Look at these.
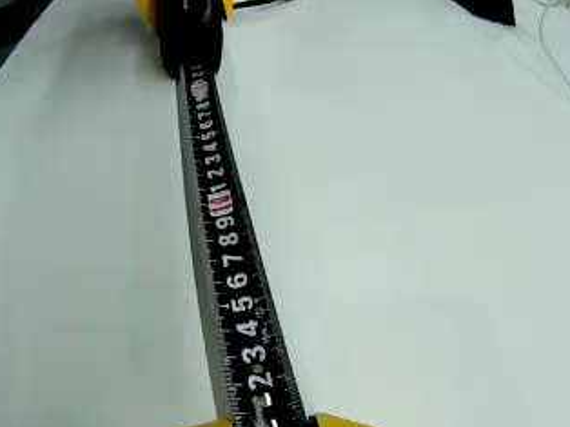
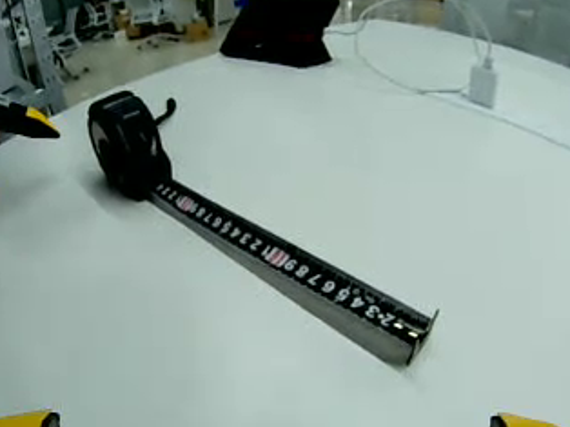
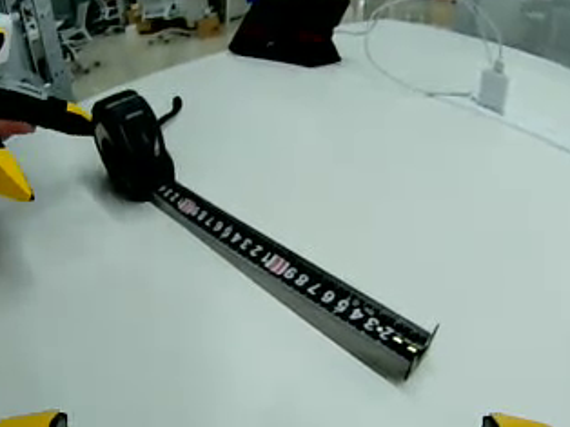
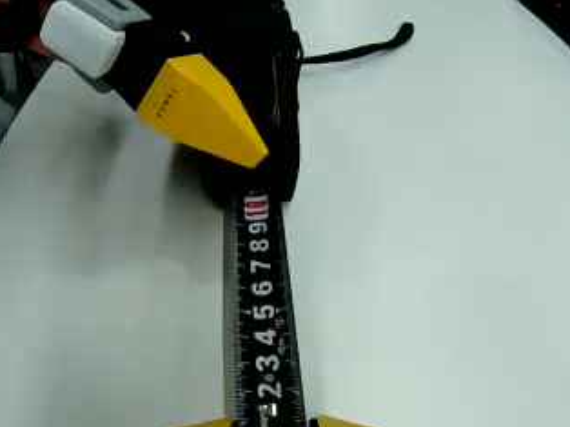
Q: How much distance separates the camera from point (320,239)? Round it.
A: The distance from the camera to point (320,239) comes out to 18 cm.
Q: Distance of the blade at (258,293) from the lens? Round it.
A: The z-distance from the camera to the blade at (258,293) is 13 cm.
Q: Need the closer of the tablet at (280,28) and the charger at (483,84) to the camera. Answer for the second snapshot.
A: Of the tablet at (280,28) and the charger at (483,84), nearest the camera position is the charger.
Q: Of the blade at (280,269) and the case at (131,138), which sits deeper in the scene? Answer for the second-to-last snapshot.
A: When the blade at (280,269) and the case at (131,138) are compared by camera distance, the farther is the case.
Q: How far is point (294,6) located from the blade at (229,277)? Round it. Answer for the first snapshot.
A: Point (294,6) and the blade at (229,277) are 32 cm apart.
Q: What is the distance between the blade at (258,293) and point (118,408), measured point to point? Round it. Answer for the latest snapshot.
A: A string stretched from the blade at (258,293) to point (118,408) would measure 8 cm.
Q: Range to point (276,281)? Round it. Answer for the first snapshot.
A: Looking through the camera, point (276,281) is about 16 cm away.
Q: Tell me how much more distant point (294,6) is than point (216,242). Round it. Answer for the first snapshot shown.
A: Behind point (216,242), at a greater camera distance, sits point (294,6), by 20 cm.
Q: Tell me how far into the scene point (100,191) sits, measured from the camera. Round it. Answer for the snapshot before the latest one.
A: Along the camera's viewing axis, point (100,191) is 33 cm out.
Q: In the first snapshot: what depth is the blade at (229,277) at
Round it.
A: The distance from the camera to the blade at (229,277) comes out to 15 cm.
